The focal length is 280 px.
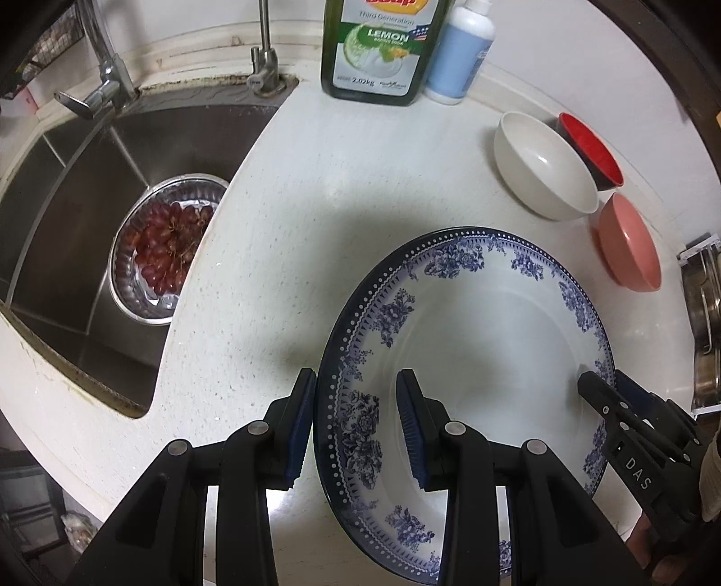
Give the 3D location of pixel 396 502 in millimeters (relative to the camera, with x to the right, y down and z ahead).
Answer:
(18, 90, 102)

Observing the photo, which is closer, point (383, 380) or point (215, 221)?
point (383, 380)

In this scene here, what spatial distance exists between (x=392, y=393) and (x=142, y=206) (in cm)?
45.9

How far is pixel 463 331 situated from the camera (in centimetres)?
14.8

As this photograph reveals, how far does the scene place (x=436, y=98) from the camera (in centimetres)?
24.9

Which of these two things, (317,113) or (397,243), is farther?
(317,113)

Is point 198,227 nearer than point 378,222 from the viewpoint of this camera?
No

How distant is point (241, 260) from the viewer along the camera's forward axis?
17.1cm

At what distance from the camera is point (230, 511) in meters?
0.045

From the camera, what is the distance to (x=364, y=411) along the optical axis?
0.114 m

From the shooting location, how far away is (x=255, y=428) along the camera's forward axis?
2.99 inches

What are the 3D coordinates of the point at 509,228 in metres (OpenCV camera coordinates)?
(0.134, -0.069, 0.211)

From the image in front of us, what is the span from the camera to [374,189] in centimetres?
20.1

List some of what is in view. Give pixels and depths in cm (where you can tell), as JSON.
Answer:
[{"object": "sink", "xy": [81, 189]}, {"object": "plate", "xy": [487, 342], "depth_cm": 15.2}]

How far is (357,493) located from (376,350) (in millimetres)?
66

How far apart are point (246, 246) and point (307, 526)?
18.8 centimetres

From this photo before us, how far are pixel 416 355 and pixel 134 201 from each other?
0.535m

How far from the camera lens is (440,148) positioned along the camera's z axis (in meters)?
0.228
